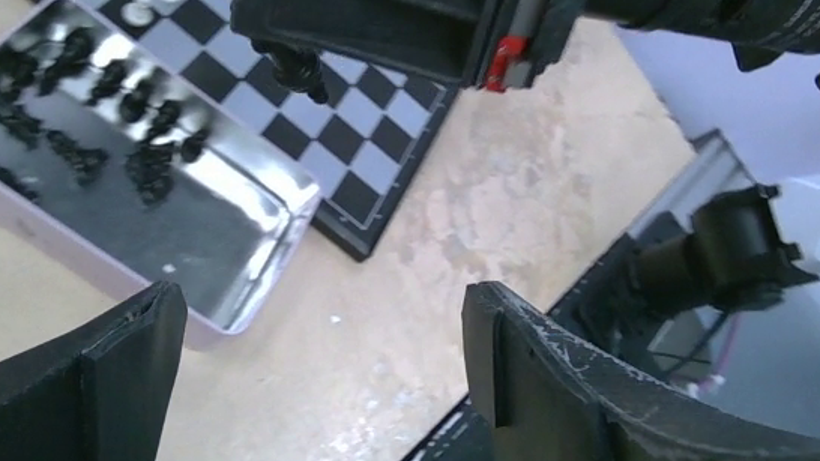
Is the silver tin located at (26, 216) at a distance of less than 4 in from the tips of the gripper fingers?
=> nope
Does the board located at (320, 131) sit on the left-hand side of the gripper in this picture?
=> yep
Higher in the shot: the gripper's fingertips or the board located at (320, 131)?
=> The board located at (320, 131).
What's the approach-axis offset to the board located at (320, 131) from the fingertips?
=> 25.5 cm.
